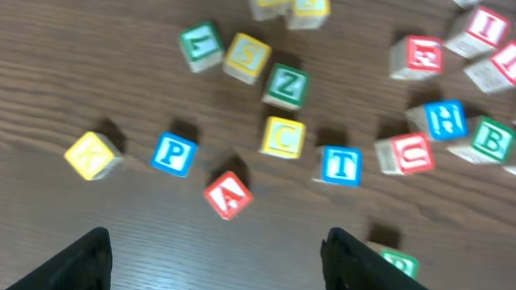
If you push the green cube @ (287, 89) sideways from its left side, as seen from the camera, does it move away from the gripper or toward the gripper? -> away from the gripper
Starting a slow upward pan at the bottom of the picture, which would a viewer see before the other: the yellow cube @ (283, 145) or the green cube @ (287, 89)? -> the yellow cube
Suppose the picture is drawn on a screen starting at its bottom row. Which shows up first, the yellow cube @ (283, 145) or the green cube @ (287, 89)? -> the yellow cube
